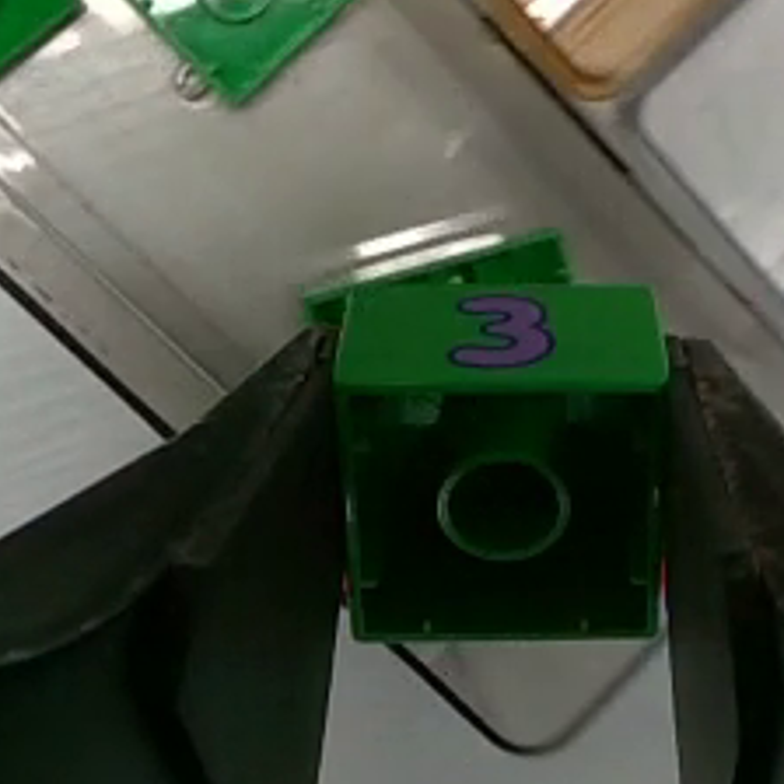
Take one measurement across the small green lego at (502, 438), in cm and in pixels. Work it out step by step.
Actual span ≈ 3.6 cm
Edge pixels: (502, 285), (502, 638)
Span in pixels = 638 - 285 = 353 px
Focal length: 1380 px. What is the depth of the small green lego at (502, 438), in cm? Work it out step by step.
Distance from the camera = focal length · actual span / span in pixels = 1380 · 3.6 / 353 = 14.1 cm
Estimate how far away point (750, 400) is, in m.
0.121
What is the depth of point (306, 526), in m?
0.116
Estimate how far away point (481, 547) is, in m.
0.133
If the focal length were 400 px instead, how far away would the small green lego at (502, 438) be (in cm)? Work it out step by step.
Distance from the camera = focal length · actual span / span in pixels = 400 · 3.6 / 353 = 4.1 cm
